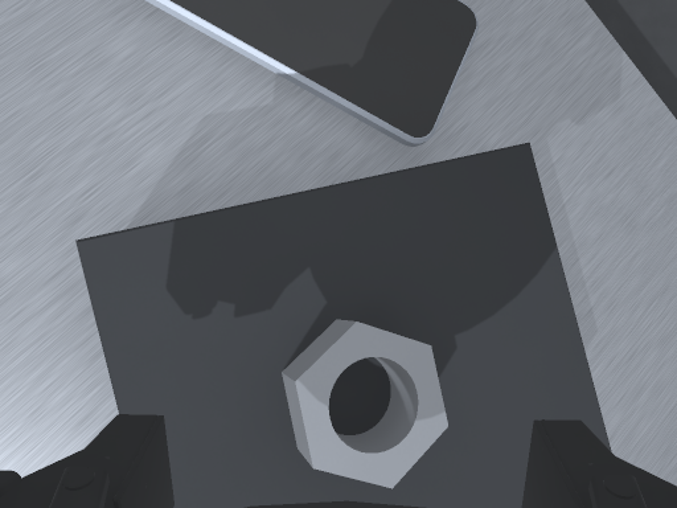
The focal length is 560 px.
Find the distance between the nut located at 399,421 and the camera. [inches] 6
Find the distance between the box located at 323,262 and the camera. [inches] 7
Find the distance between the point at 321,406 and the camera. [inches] 6
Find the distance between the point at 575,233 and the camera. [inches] 10
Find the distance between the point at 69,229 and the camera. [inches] 8
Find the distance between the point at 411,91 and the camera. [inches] 9
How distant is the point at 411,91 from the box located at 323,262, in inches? 4
